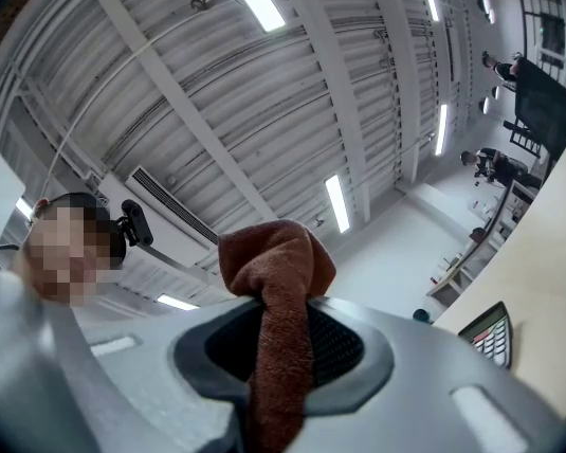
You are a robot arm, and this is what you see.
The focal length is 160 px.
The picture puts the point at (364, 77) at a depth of 1.74 meters.
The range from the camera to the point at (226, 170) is 1.78 meters.
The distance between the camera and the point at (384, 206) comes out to 3.63 meters.
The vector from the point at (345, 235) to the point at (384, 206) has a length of 1.29 meters.
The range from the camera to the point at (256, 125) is 1.78 meters.
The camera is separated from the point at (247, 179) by 1.96 meters.
